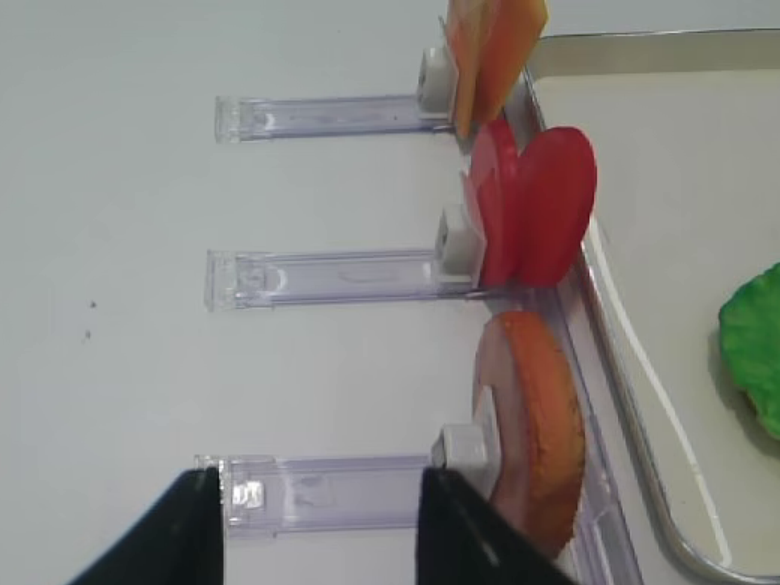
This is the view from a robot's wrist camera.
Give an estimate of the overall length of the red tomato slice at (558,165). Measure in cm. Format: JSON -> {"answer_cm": 7.2}
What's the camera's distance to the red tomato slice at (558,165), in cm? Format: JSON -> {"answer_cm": 33.2}
